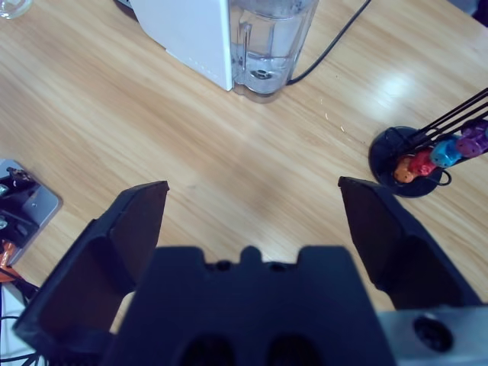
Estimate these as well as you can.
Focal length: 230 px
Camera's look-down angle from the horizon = 76 degrees
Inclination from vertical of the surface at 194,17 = 0 degrees
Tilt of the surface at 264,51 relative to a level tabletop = 85 degrees
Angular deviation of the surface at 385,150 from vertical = 82 degrees
